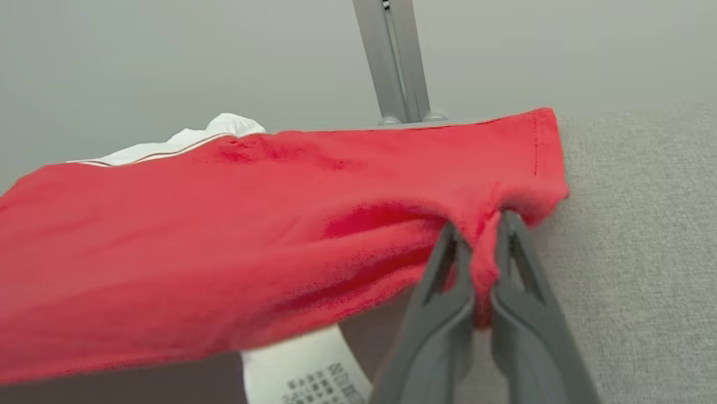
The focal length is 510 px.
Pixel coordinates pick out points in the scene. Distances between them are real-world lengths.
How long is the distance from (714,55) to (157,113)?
814 mm

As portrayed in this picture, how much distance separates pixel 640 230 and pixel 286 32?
585 millimetres

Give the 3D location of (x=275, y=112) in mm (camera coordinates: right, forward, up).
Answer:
(-121, 795, 135)

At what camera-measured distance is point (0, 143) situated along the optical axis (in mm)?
952

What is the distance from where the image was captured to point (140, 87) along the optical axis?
823 mm

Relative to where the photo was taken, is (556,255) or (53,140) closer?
(556,255)

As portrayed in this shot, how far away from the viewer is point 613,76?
63.9cm

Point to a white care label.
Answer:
[308,396]

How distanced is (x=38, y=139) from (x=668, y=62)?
98.2 cm

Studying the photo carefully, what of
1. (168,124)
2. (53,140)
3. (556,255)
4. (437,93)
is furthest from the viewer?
(53,140)

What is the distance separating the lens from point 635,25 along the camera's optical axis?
59.4 centimetres

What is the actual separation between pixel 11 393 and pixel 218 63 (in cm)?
57.5

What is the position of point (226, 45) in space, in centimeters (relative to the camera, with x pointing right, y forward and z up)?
(-18.0, 75.0, 21.9)

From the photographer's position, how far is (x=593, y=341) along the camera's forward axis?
20.3cm

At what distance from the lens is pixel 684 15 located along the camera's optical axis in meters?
0.572

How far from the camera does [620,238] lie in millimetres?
246

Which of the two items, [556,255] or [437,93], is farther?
[437,93]

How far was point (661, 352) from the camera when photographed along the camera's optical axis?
7.49 inches
